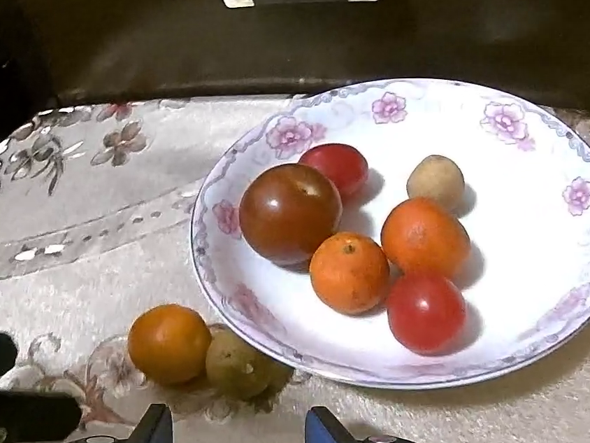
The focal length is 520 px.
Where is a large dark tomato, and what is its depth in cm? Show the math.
Pixel: (289, 212)
Edges: (253, 250), (323, 174)
Apparent size = sqrt((323 - 253)^2 + (250 - 174)^2) = 103 px
Actual size: about 4.1 cm
Depth = focal length * actual size / apparent size = 520 * 4.1 / 103 = 20.7 cm
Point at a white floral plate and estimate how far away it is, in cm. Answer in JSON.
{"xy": [579, 246], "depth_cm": 17.1}
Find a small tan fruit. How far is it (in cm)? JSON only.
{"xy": [237, 364], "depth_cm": 18.3}
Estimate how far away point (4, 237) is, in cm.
30.2
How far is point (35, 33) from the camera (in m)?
0.342
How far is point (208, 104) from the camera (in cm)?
32.5
